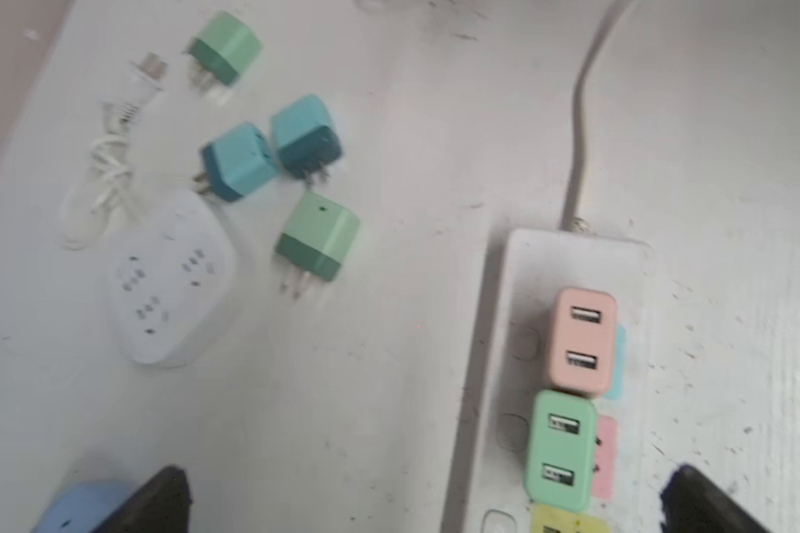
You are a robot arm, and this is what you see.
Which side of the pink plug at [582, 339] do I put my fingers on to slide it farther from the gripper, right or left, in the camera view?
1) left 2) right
1) left
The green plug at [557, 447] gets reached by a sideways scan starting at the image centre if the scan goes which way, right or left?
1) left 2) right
2) right
